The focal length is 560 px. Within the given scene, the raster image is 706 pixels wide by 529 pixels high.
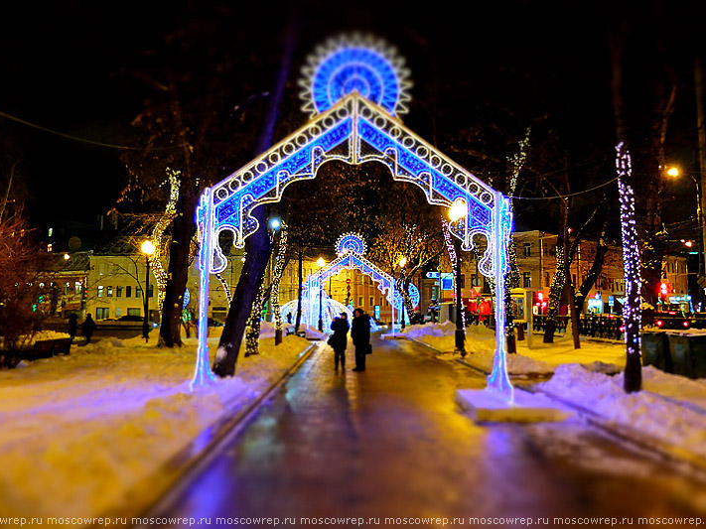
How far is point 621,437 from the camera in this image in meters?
8.16

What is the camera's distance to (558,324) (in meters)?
38.9

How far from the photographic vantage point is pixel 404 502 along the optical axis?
17.7 feet

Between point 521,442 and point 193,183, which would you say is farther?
point 193,183

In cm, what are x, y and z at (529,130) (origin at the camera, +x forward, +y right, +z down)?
(1878, 591, -448)

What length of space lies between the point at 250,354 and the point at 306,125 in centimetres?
1135

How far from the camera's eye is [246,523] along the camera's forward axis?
4.91 metres

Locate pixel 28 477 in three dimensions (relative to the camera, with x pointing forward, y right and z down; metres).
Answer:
(5.17, -2.97, 1.95)

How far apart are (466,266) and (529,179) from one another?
163 feet

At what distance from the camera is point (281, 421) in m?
9.49

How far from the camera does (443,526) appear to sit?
4.79 metres

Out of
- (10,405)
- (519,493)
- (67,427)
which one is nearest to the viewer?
(519,493)

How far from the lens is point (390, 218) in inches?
1578

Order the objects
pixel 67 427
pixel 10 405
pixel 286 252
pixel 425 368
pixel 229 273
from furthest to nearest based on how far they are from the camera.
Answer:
pixel 229 273
pixel 286 252
pixel 425 368
pixel 10 405
pixel 67 427

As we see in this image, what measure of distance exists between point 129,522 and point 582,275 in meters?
71.7

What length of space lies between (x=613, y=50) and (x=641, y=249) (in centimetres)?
1105

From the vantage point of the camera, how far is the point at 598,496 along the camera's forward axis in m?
5.55

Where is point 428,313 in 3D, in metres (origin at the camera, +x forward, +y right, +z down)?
(77.56, 10.42, 6.71)

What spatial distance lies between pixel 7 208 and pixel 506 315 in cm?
2292

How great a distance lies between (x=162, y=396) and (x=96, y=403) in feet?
3.74

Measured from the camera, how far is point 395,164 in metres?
11.3

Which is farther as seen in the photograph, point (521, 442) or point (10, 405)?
point (10, 405)
